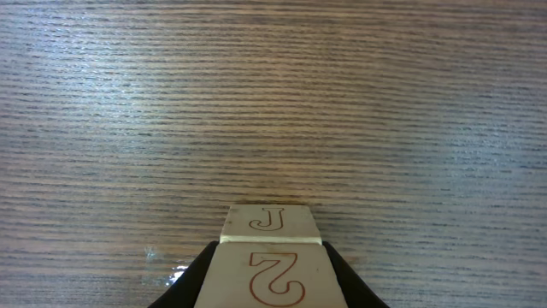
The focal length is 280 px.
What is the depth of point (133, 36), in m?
0.099
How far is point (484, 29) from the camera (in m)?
0.100
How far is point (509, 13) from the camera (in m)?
0.100
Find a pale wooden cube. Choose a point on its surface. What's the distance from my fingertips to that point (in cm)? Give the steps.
Where the fingertips would meet: pixel (270, 255), depth ≈ 9.5 cm
Pale wooden cube: pixel (262, 275), depth ≈ 6.7 cm
Ahead = object depth − fingertip depth = 6.7 − 9.5 = -2.8 cm
Right of the fingertips ≈ -0.2 cm
Down from the fingertips ≈ -0.5 cm
Straight-line distance = √(ahead² + right² + down²) = √((-2.8)² + (-0.2)² + (-0.5)²) = 2.9 cm
